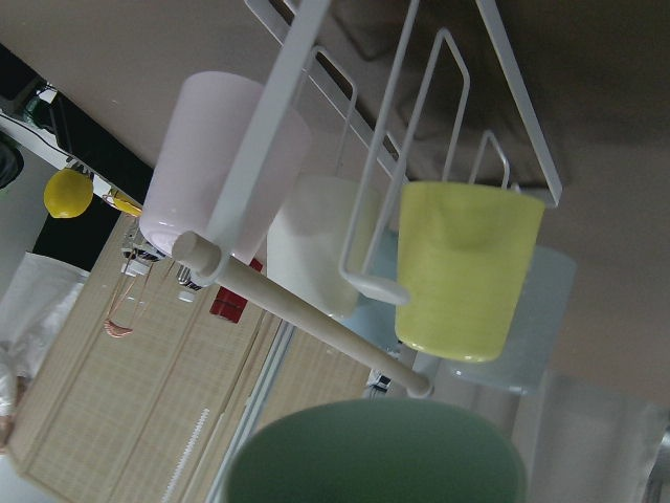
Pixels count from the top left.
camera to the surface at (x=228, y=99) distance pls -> 23.8 cm
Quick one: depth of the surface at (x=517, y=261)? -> 25.3 cm
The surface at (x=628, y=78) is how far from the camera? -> 26.2 cm
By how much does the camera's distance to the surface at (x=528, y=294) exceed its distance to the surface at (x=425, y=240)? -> 4.0 cm
